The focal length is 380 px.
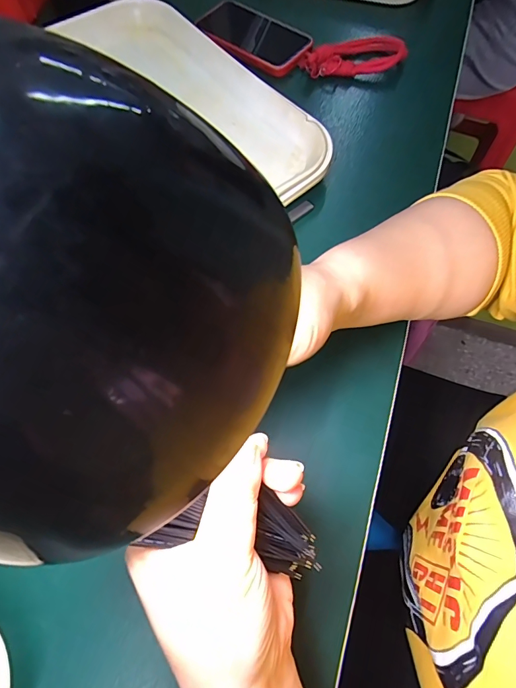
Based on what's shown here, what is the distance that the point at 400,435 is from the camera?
0.469m

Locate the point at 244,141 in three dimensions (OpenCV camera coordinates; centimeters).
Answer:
(-1.4, -19.7, 36.8)

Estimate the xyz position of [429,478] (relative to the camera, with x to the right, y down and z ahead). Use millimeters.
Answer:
(199, 156, 455)

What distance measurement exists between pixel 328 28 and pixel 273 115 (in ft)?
0.874

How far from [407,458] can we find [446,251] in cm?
30.0

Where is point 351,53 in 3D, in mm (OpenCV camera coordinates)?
(106, -331, 433)

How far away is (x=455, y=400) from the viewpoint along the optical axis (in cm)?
46.5

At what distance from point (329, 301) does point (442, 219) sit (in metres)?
0.121

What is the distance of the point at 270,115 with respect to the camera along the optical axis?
36.6cm

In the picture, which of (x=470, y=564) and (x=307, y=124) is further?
(x=307, y=124)

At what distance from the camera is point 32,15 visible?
446 millimetres

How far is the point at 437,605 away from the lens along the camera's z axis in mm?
232

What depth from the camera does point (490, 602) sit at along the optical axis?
18.5cm

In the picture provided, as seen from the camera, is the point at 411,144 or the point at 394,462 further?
the point at 394,462

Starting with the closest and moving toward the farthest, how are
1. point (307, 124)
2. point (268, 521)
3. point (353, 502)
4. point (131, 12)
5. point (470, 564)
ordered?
point (268, 521)
point (470, 564)
point (353, 502)
point (307, 124)
point (131, 12)

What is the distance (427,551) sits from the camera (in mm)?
277

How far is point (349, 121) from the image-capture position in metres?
0.391

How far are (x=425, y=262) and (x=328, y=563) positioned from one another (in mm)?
194

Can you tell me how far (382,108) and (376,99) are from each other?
16 mm

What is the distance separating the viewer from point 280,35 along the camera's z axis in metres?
0.453

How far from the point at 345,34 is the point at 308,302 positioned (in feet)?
1.689

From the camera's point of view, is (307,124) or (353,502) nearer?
(353,502)

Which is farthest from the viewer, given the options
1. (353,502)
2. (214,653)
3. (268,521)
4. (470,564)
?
(353,502)
